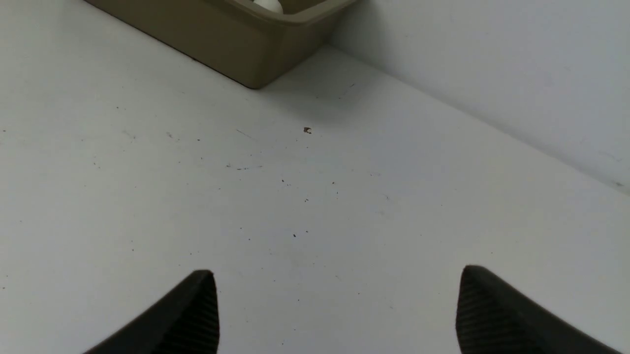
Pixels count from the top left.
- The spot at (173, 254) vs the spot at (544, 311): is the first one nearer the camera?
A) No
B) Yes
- A
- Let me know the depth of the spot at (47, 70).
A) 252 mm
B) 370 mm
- B
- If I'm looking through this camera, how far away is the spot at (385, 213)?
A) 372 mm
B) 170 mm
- A
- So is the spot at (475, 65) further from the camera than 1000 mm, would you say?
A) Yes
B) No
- B
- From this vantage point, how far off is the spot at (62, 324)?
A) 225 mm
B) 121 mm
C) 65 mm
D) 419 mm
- A
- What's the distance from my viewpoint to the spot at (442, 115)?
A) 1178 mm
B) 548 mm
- B
